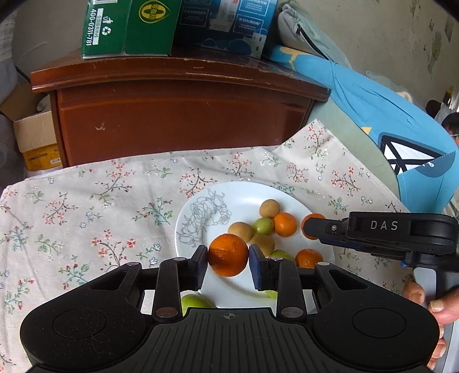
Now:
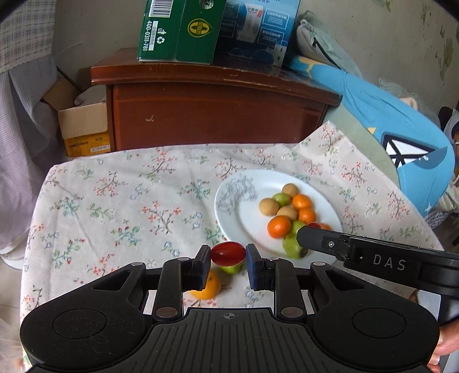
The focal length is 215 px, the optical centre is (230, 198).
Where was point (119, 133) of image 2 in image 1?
[69, 147]
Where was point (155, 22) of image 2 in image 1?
[100, 10]
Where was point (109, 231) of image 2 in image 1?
[57, 270]
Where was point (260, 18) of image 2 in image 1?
[236, 5]
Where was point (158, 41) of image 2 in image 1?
[104, 32]
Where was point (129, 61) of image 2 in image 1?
[72, 61]
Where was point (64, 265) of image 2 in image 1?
[16, 311]
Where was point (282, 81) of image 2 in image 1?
[260, 73]
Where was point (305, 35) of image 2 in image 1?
[288, 22]
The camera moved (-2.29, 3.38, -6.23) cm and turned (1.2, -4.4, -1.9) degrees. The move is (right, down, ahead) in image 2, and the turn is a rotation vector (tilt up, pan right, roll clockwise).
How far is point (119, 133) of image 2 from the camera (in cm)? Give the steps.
Same point in image 1: (69, 147)
Lens distortion: too large to triangulate
Depth ~ 32.2 cm
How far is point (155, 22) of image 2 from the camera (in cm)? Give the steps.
Same point in image 1: (100, 10)
Lens distortion: too large to triangulate
Depth ~ 21.2 cm
